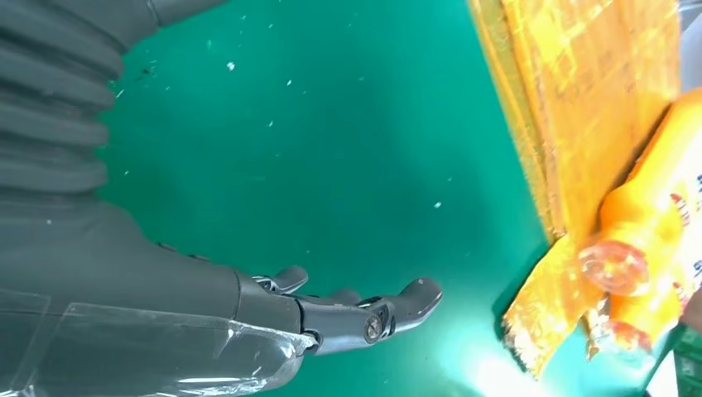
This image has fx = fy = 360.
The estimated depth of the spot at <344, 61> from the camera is 21.8 cm.
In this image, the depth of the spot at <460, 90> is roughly 27.1 cm.
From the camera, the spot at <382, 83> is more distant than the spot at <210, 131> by 4.9 cm.
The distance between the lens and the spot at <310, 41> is 20.4 cm.
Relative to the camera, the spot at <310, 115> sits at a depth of 21.1 cm.
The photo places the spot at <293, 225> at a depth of 21.7 cm.
